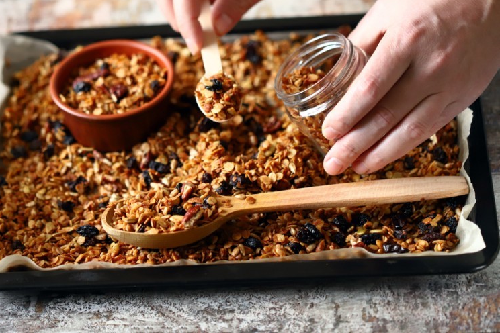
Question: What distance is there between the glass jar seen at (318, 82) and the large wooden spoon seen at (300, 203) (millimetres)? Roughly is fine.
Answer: 85

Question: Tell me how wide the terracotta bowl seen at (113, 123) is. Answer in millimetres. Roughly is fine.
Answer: 92

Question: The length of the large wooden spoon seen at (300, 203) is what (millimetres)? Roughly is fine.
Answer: 248

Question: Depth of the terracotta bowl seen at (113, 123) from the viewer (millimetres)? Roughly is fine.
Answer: 743

